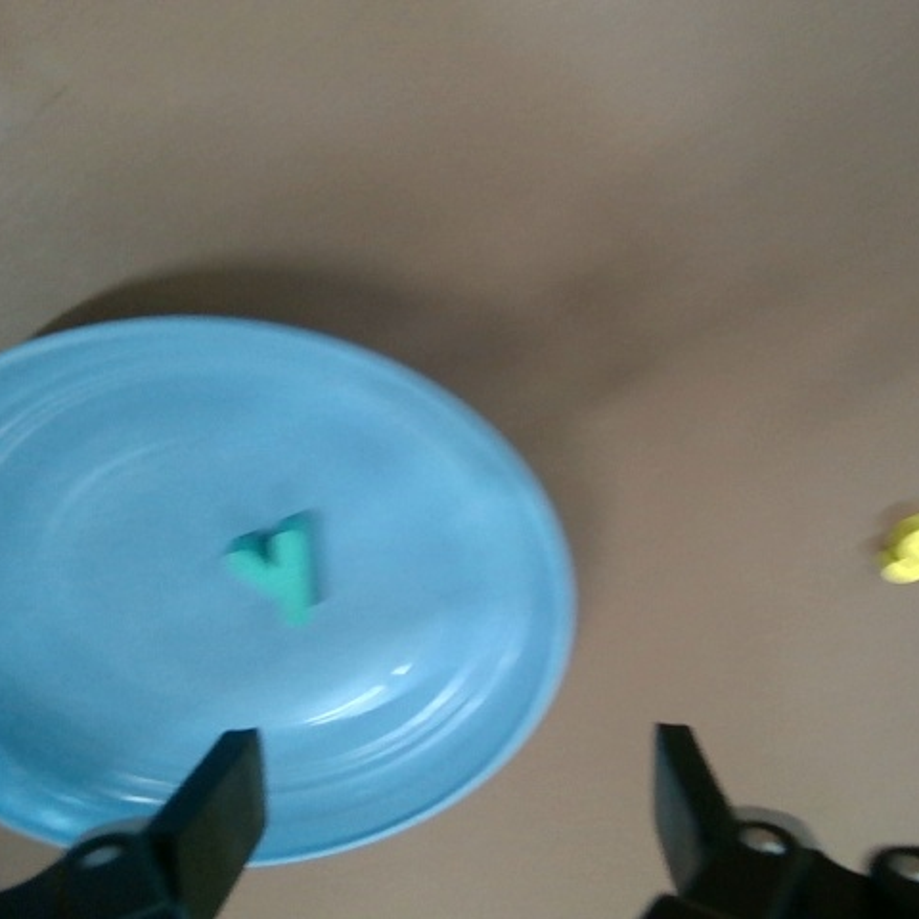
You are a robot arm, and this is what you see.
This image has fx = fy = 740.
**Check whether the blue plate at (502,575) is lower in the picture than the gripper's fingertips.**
no

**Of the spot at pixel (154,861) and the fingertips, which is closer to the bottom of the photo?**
the spot at pixel (154,861)

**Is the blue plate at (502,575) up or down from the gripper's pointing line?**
up

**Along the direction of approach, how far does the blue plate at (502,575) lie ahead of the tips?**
7.0 cm

